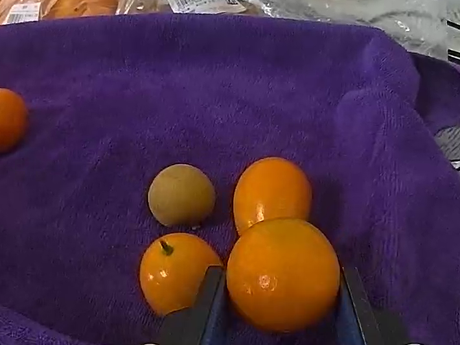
Given the location of the orange at 282,266, what camera-frame translation (left/right, up/down, forward/back) would bring the tan round fruit at 182,196 to it? (in inches)
right 1.6 in, down 0.6 in, back 2.1 in

If the tan round fruit at 182,196 is your reference, is the purple towel at 20,249 up or down in this image?
down

In the wrist camera image, does the purple towel at 20,249 need to be moved right or left to be at the tan round fruit at 182,196?
right

